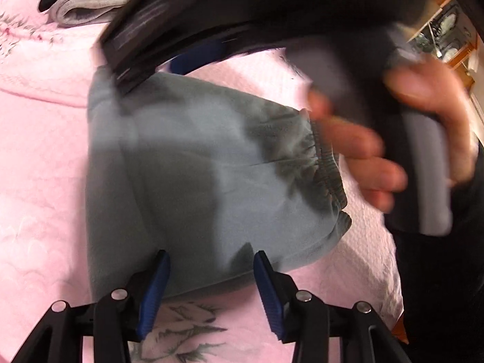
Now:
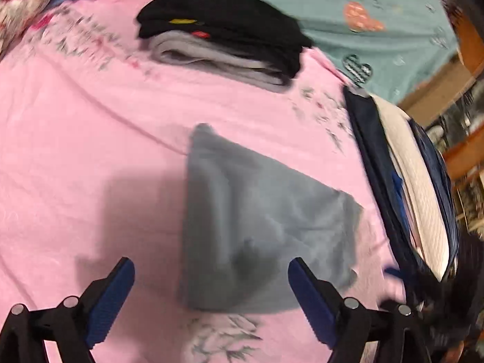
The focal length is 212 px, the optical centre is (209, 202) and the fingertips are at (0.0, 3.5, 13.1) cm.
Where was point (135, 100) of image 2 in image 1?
[38, 71]
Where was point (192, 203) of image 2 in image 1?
[92, 160]
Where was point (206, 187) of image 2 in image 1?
[104, 135]
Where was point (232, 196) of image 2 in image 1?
[139, 137]
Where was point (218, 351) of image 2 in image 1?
[164, 356]
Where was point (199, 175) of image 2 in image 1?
[98, 125]
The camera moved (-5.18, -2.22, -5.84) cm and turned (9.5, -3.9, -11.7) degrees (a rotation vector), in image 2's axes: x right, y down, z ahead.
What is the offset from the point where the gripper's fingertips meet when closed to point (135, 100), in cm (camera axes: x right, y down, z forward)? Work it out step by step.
Same point in image 1: (38, 71)
Lens distortion: too large to triangulate
Depth by eye ≈ 22.6 cm
Right of the camera ≈ -9.1 cm
Down from the camera ≈ -12.4 cm
From the fingertips = (right, down, depth) − fingertips = (-9.1, -12.4, 22.6) − (0.0, 3.5, 13.1) = (-9.1, -15.9, 9.5) cm
Between the fingers? no
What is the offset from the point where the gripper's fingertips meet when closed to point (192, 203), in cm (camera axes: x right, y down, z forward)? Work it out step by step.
Same point in image 1: (92, 160)
Lens distortion: too large to triangulate
Depth by eye ≈ 19.6 cm
Right of the camera = (x − centre x) × depth ÷ focal length = (192 − 209) × 19.6 ÷ 212 = -1.6 cm
Down from the camera = (y − centre y) × depth ÷ focal length = (203 − 202) × 19.6 ÷ 212 = 0.1 cm
From the fingertips = (right, down, depth) − fingertips = (-1.6, 0.1, 19.6) − (0.0, 3.5, 13.1) = (-1.6, -3.4, 6.5) cm
Between the fingers? no
